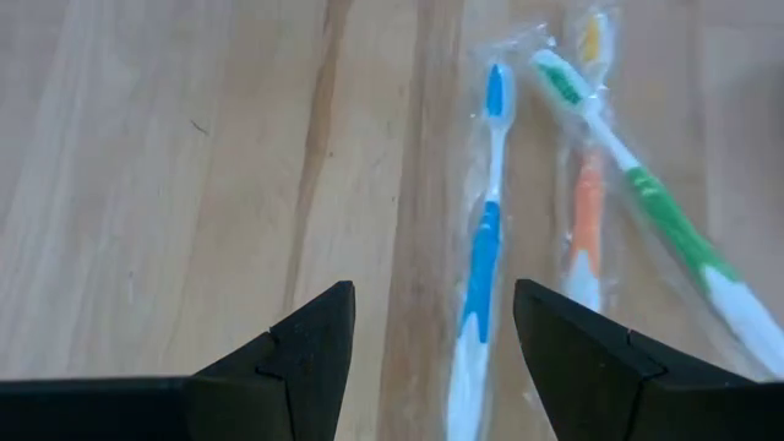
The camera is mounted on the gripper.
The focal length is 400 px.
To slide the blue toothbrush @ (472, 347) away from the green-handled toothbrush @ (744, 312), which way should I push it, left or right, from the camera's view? left
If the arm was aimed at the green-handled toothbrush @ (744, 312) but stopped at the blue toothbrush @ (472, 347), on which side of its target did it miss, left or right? left
